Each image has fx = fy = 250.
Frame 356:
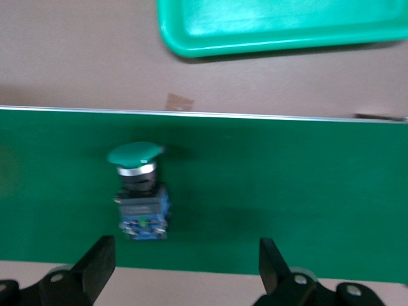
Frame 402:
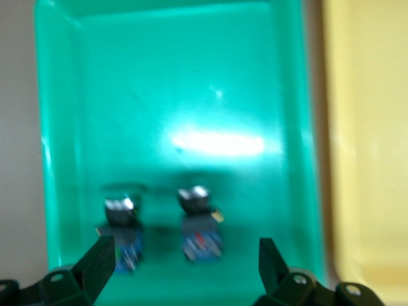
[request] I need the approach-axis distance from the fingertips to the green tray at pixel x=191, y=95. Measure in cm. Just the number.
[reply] 10.0
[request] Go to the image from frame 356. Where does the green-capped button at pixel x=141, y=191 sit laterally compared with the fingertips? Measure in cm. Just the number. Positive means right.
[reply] -3.7
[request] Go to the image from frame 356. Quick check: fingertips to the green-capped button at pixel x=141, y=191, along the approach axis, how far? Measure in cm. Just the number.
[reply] 2.6
